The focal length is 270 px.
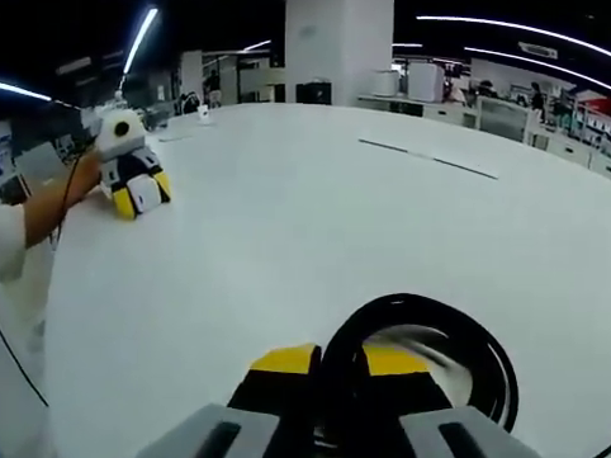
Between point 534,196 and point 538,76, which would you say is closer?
point 534,196

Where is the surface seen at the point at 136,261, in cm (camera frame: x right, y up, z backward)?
(-15.1, -2.8, -20.1)

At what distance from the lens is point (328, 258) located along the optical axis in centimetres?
19.7

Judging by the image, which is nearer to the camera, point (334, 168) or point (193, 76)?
point (334, 168)

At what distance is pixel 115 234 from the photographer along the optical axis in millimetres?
246

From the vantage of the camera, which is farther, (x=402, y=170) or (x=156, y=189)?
(x=402, y=170)

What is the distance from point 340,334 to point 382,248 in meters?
0.102

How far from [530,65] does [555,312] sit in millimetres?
6627

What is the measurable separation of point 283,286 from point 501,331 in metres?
0.142

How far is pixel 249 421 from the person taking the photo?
0.189 ft

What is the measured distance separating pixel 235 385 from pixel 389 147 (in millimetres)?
486

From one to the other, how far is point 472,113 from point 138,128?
237.6 cm

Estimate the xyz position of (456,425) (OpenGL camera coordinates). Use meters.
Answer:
(0.038, -0.053, -0.048)

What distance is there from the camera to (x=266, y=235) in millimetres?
229

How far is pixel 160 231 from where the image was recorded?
0.245m

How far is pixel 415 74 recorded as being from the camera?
2127 millimetres

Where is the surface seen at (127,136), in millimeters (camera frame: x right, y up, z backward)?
(-261, 131, -308)

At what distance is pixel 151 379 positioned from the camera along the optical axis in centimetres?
10.9

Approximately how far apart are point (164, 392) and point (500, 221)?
322 millimetres

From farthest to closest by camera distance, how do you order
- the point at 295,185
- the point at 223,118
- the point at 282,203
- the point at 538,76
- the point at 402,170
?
the point at 538,76, the point at 223,118, the point at 402,170, the point at 295,185, the point at 282,203

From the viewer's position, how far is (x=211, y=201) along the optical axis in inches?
11.84

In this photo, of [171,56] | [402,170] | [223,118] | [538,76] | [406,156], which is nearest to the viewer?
[402,170]

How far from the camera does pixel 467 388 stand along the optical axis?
92 millimetres
